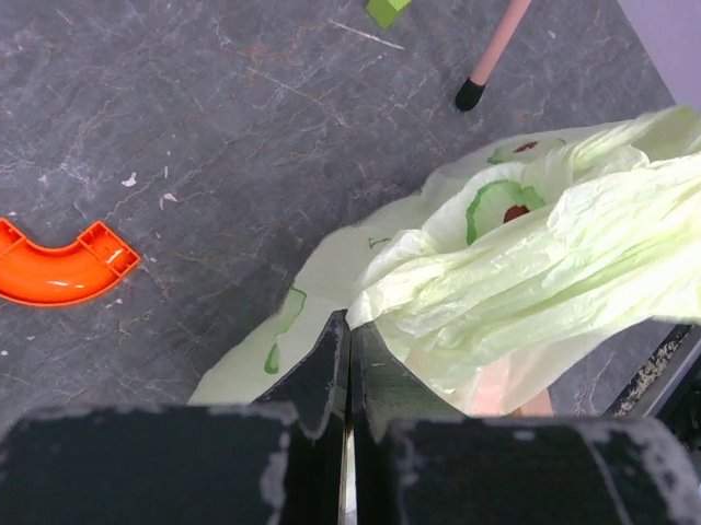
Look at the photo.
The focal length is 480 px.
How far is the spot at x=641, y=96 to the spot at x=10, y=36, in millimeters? Roughly 603 millimeters.
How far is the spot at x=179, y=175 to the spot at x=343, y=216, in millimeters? Roughly 116 millimeters.
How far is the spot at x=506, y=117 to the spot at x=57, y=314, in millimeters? Roughly 395 millimeters.
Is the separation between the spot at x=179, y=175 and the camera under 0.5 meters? yes
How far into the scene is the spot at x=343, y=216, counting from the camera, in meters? About 0.352 meters from the camera.
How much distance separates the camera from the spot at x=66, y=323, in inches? Close to 10.5 inches.
